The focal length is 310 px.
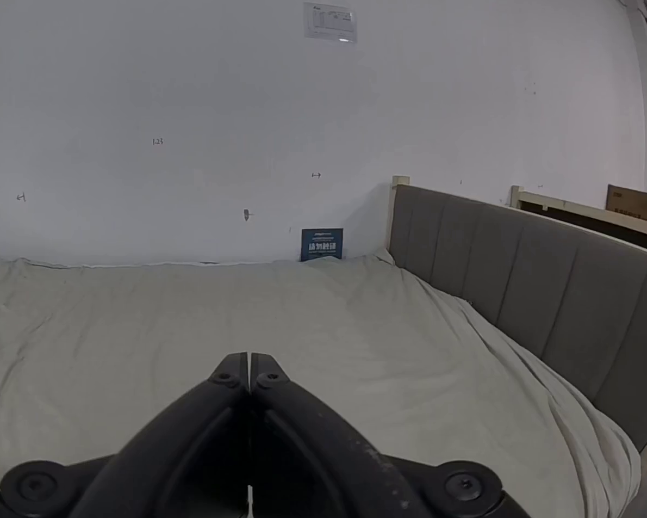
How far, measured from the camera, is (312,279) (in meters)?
1.006

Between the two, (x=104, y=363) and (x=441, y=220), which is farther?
(x=441, y=220)

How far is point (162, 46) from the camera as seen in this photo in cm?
83.0

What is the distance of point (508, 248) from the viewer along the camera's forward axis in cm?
65.7

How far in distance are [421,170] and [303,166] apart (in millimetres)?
540

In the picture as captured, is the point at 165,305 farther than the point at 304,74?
No

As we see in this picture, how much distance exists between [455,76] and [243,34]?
97.3 centimetres

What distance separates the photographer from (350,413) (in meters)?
0.479

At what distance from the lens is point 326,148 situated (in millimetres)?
1147

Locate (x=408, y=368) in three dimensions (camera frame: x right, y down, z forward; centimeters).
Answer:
(17.3, 21.5, 58.7)

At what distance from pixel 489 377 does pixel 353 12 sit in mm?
1315

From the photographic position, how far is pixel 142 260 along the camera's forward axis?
105.8cm

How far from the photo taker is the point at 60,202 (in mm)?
879

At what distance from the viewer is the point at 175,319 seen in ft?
2.235

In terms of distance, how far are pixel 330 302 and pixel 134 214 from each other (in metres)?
0.788

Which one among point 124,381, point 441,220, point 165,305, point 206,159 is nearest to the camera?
point 124,381

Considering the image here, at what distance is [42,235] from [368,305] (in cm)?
126.1

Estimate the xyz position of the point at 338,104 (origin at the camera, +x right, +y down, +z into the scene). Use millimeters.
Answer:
(80, -591, 1106)

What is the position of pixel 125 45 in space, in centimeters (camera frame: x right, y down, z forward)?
(-69.5, -78.4, 78.0)

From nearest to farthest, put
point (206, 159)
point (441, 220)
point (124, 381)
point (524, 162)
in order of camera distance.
point (124, 381) → point (441, 220) → point (206, 159) → point (524, 162)

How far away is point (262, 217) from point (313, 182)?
0.789ft

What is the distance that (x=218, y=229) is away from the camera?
1115mm

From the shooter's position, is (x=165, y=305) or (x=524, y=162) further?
(x=524, y=162)
